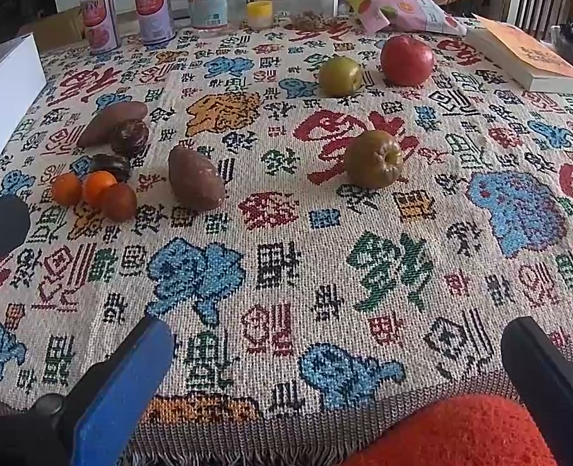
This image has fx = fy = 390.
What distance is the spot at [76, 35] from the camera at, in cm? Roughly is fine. Looks like 234 cm.
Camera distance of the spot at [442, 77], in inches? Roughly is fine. 18 in from the camera.
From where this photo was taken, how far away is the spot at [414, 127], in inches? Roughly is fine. 15 in from the camera.
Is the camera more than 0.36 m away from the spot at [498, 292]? nope
